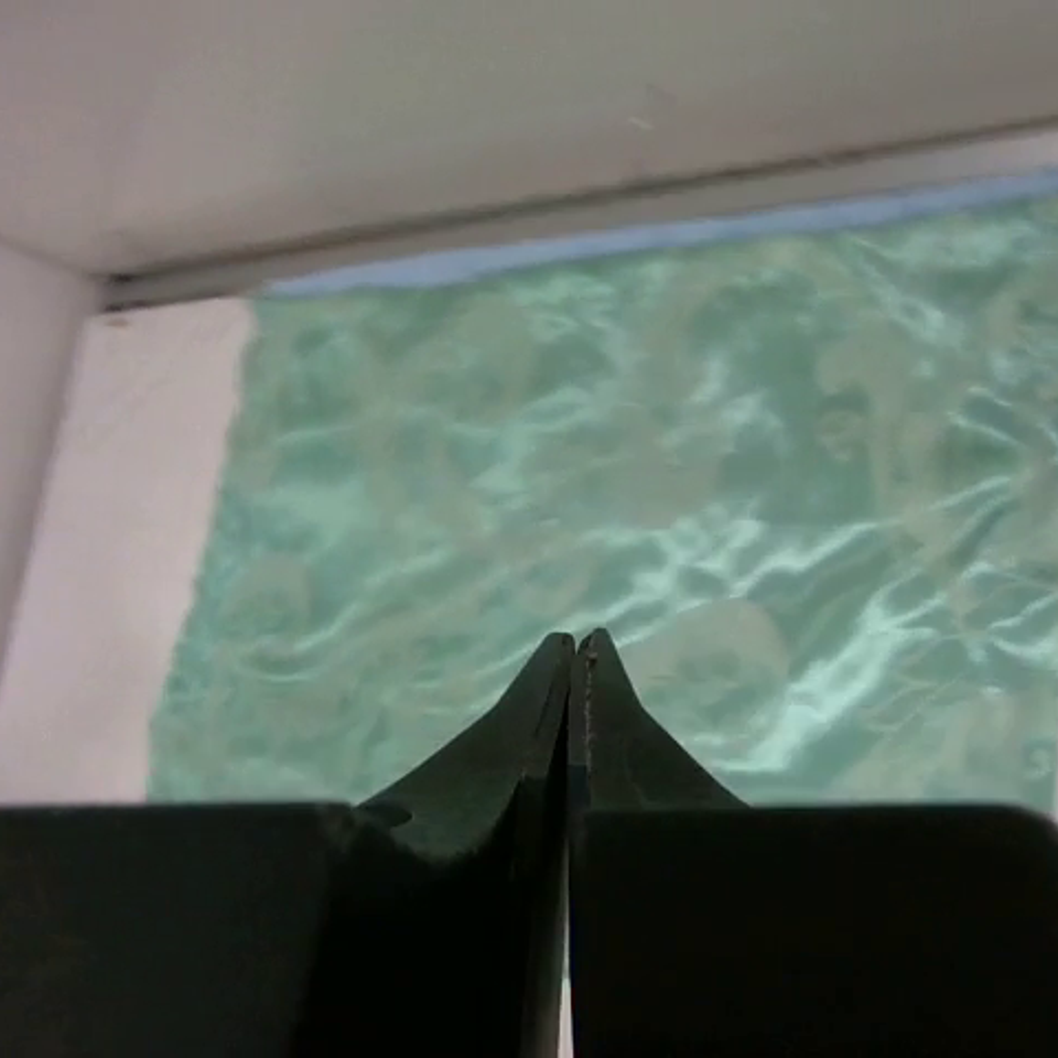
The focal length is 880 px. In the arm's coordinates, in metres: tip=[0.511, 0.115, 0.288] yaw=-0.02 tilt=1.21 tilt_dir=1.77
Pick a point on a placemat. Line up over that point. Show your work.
Placemat: at (651, 552)
Where the gripper would land: (904, 727)
Error right in the image ≈ -0.113 m
Error up in the image ≈ 0.090 m
Image right, in the arm's axes = (cos(yaw), sin(yaw)) = (cos(-0.02), sin(-0.02)) = (1.000, -0.020)
Image up, in the arm's axes = (-sin(yaw), cos(yaw)) = (0.020, 1.000)
Move = error right × image right + error up × image up = -0.113 × (1.000, -0.020) + 0.090 × (0.020, 1.000) = (-0.111, 0.092) m
Target = tip + move = (0.511, 0.115) + (-0.111, 0.092) = (0.400, 0.207) m
Distance to move = √((-0.111)² + 0.092²) = 0.144 m
Lined up to begin with (within 0.02 m)? 0.144 ≥ 0.02, so no
